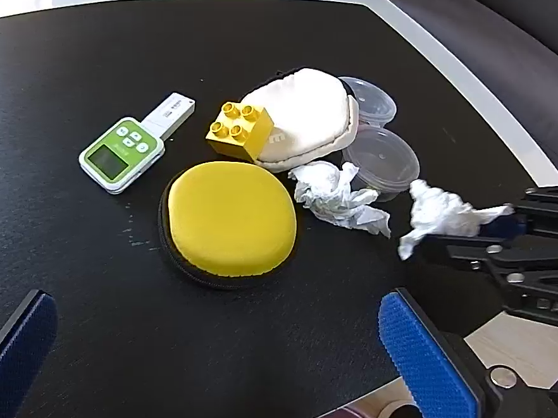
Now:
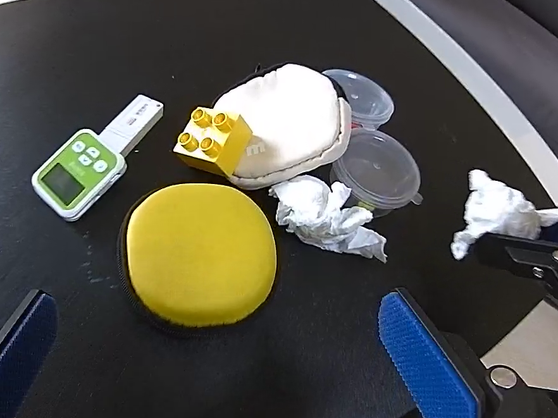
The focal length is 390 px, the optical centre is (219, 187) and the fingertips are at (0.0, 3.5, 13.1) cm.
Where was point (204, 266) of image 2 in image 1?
[235, 227]
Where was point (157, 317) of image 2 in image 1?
[194, 269]
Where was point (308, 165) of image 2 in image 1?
[322, 151]
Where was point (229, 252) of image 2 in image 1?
[257, 217]
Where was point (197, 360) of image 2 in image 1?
[227, 312]
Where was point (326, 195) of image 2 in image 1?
[338, 174]
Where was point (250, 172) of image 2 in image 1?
[272, 157]
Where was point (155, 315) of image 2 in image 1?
[193, 267]
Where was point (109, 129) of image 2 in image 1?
[148, 119]
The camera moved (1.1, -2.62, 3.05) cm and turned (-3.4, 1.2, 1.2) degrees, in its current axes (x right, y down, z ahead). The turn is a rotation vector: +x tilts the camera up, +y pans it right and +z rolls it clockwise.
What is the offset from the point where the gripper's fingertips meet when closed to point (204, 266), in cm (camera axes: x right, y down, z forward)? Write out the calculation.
Same point in image 1: (235, 227)
Lens distortion: small
Without the rotation = (235, 227) rotated by (3.4, -1.2, -1.2) degrees = (227, 203)
Shift in y = 203 - 266 = -63 px
Pixels from centre = 203 - 187 = 16 px
Depth = (focal length * move down - pixels from centre * move ahead) / shift = (390 * (-2.62) - 16 * 3.05) / (-63) = (-1021.8 - 48.8) / (-63) = -1070.6 / (-63) = 17.0 cm
Right of the camera = (x - centre x) * depth / focal length = (204 - 219) * 17.0 / 390 = -0.7 cm
Down from the camera = (y - centre y) * depth / focal length = (266 - 187) * 17.0 / 390 = 3.4 cm
From the fingertips = (right, down, depth) - fingertips = (-0.7, 3.4, 17.0) - (0.0, 3.5, 13.1) = (-0.7, -0.1, 3.9) cm
Would closing now pinch that exact spot? no
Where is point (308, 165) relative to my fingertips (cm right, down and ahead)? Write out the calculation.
Same point in image 1: (322, 151)
Lens distortion: small
Without the rotation = (322, 151) rotated by (3.4, -1.2, -1.2) degrees = (313, 126)
Shift in y = 126 - 165 = -39 px
Pixels from centre = 126 - 187 = -61 px
Depth = (focal length * move down - pixels from centre * move ahead) / shift = (390 * (-2.62) - (-61) * 3.05) / (-39) = (-1021.8 - (-186.05)) / (-39) = -835.75 / (-39) = 21.4 cm
Right of the camera = (x - centre x) * depth / focal length = (308 - 219) * 21.4 / 390 = 4.9 cm
Down from the camera = (y - centre y) * depth / focal length = (165 - 187) * 21.4 / 390 = -1.2 cm
From the fingertips = (right, down, depth) - fingertips = (4.9, -1.2, 21.4) - (0.0, 3.5, 13.1) = (4.9, -4.7, 8.3) cm
Would closing now pinch that exact spot? no
